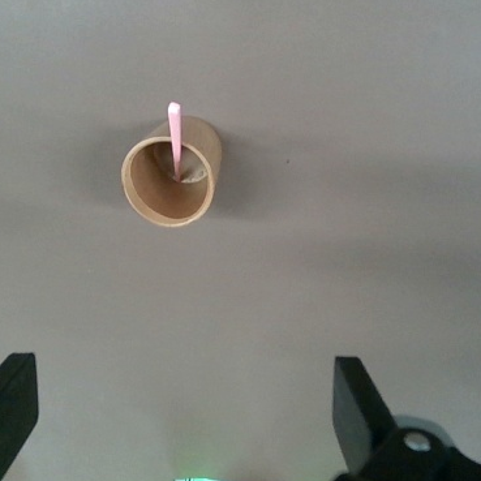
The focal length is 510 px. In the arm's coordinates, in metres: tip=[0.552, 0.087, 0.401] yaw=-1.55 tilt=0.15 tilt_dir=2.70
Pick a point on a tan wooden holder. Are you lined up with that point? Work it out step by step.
Tan wooden holder: pixel (170, 202)
Going straight down, the gripper lands at: (233, 150)
Error right in the picture ≈ -0.059 m
Error up in the picture ≈ -0.037 m
Picture right, in the arm's axes = (cos(yaw), sin(yaw)) = (cos(-1.55), sin(-1.55)) = (0.021, -1.000)
Picture up, in the arm's axes = (-sin(yaw), cos(yaw)) = (1.000, 0.021)
Move = error right * picture right + error up * picture up = -0.059 * (0.021, -1.000) + (-0.037) * (1.000, 0.021) = (-0.038, 0.058) m
New position = tip + move = (0.552, 0.087) + (-0.038, 0.058) = (0.514, 0.145) m
Distance to move = sqrt((-0.038)^2 + 0.058^2) = 0.069 m
Lined up (within 0.02 m)? 0.069 >= 0.02, so no
